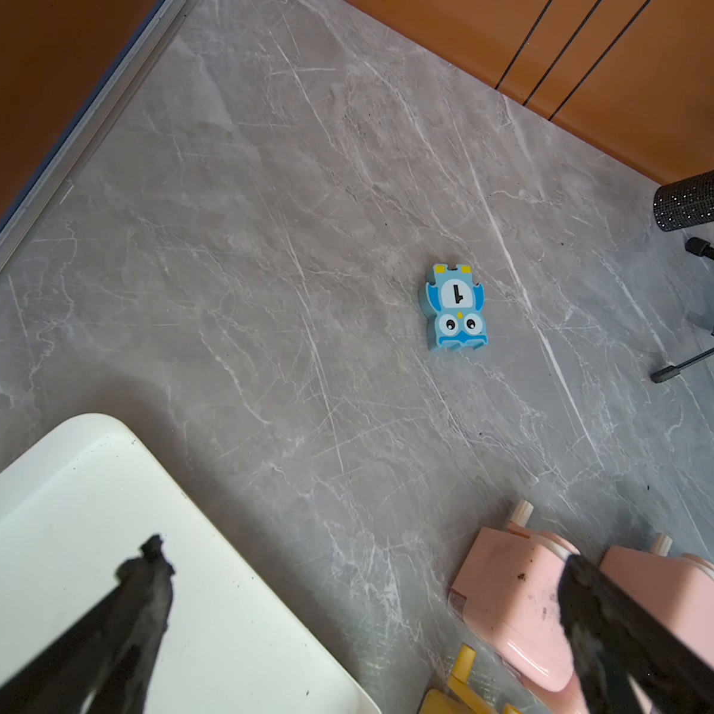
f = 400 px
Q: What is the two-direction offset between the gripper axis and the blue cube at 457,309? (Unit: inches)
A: 2.9 in to the right, 1.4 in down
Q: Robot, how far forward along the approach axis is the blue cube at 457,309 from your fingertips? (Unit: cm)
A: approx. 25.7 cm
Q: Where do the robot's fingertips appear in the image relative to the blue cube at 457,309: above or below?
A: below
